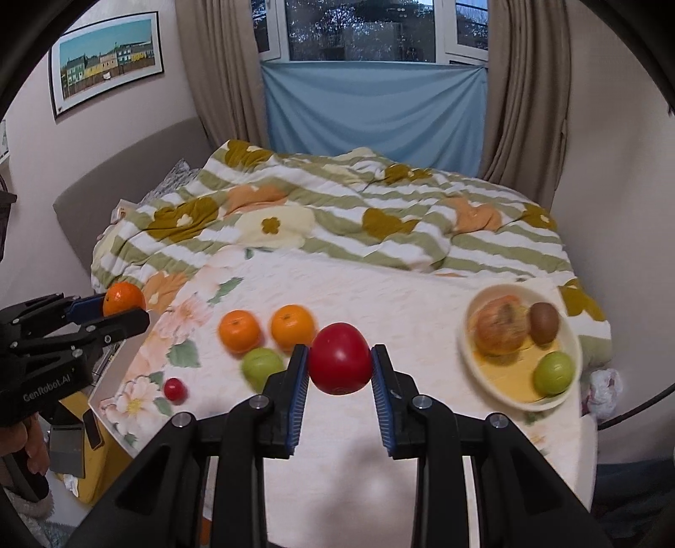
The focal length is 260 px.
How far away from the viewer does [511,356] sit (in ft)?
0.91

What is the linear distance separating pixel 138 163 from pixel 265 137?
30.76 inches

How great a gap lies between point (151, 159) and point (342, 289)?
4.612ft

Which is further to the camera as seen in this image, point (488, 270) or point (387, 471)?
point (488, 270)

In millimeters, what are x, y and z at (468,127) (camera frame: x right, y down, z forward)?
(735, -909, 1124)

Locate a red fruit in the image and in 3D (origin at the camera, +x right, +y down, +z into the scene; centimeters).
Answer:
[340, 358], at (0.1, 3.0, 10.7)

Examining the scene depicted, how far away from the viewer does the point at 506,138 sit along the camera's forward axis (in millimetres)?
938

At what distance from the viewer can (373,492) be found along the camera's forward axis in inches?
7.75

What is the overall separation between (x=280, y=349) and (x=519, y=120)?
1.42 metres

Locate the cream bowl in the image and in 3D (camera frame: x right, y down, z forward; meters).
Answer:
(477, 371), at (0.153, 0.091, 0.246)

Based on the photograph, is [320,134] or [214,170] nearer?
[214,170]

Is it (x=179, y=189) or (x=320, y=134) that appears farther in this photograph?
(x=320, y=134)

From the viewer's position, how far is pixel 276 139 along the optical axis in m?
1.49

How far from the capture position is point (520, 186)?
1118 millimetres

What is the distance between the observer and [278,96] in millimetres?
1261

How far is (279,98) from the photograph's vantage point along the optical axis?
1274mm

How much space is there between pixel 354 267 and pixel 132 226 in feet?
3.08

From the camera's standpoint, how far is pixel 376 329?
33.7 cm

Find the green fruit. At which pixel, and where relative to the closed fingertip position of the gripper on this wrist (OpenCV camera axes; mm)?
(554,373), offset (251, 63, 83)

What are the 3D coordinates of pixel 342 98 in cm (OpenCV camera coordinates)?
(2.3, -110.1, 121.2)
